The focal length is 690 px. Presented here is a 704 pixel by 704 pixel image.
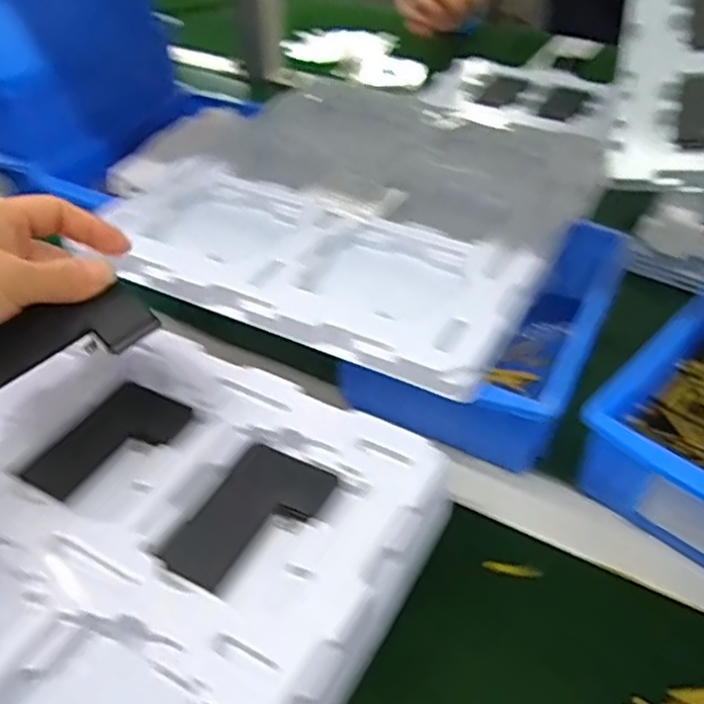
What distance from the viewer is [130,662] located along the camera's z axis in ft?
0.905

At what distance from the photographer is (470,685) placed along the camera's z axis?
12.28 inches

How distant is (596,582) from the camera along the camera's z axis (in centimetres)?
35.6

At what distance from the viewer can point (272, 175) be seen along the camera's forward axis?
53.9 centimetres

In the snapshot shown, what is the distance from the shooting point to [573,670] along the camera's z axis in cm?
32.4

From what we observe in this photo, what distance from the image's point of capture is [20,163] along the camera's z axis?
0.539 m

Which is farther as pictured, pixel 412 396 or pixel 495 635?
pixel 412 396

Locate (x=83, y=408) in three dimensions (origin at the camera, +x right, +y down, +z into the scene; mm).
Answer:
(-151, 32, 386)

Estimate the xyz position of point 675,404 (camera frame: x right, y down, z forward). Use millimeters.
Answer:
(197, 32, 419)

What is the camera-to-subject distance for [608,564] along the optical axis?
1.192 ft

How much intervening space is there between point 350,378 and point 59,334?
0.565 feet

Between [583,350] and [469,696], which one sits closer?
[469,696]

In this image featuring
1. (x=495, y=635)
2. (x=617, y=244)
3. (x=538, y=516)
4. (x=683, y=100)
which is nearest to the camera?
(x=495, y=635)

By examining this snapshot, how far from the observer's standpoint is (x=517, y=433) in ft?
1.318

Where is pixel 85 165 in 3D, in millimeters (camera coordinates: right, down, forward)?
(-223, -156, 574)

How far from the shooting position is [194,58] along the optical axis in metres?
0.868

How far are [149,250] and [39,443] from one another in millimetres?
139

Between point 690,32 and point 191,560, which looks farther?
point 690,32

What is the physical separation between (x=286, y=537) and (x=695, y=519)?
205mm

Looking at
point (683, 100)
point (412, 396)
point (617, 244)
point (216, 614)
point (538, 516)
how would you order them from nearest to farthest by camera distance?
point (216, 614), point (538, 516), point (412, 396), point (617, 244), point (683, 100)

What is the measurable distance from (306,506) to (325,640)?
0.074m

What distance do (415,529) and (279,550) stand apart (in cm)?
6.4

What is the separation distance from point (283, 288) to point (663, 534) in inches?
9.74
